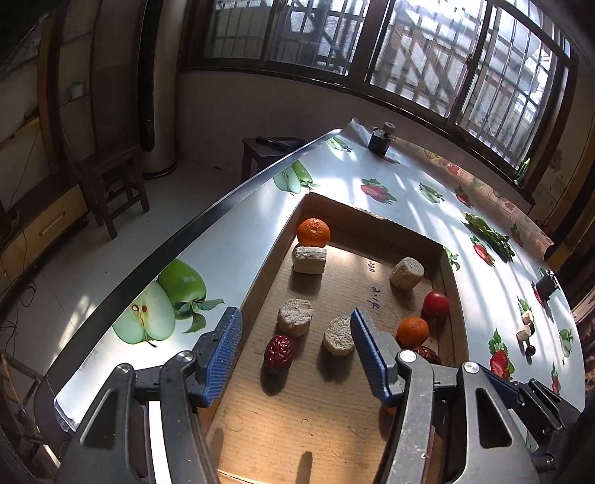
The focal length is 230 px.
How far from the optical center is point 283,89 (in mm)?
1097

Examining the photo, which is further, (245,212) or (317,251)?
(245,212)

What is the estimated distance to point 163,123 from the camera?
49.96 inches

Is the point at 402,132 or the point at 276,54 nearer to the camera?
the point at 402,132

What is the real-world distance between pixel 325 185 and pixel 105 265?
1213mm

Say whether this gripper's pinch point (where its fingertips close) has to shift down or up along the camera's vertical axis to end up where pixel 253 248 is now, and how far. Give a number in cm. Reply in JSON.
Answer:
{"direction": "up", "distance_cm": 3.7}

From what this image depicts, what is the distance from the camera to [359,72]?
1004 mm

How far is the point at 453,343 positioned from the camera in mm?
178

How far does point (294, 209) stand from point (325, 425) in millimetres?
204

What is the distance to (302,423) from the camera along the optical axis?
0.130 metres

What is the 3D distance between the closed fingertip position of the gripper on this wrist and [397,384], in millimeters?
76

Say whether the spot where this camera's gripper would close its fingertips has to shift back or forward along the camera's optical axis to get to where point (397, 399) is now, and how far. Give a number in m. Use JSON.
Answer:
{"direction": "back", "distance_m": 0.072}

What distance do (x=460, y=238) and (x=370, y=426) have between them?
1.263 feet

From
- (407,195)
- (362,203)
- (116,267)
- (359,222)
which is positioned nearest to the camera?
(359,222)

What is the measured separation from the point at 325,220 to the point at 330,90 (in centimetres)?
112.9

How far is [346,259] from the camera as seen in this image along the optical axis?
0.251 meters

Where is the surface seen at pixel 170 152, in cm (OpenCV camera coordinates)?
(-100.3, -78.0, 149.9)

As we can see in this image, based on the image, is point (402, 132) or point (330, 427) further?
point (402, 132)

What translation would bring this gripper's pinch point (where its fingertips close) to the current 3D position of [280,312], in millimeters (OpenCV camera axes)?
(-12, 13, 43)

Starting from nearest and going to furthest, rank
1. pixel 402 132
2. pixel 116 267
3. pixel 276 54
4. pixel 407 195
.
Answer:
pixel 407 195 → pixel 116 267 → pixel 402 132 → pixel 276 54

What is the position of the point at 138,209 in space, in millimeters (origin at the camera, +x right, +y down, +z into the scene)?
(-1036, -269, 1223)

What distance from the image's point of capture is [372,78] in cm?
101.3

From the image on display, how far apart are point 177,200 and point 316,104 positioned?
106.3 cm

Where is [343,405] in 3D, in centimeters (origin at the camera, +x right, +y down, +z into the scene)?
(3.6, 11.9, 14.4)

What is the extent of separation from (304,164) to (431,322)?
0.978 ft

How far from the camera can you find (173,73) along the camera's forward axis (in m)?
1.078

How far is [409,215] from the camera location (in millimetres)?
365
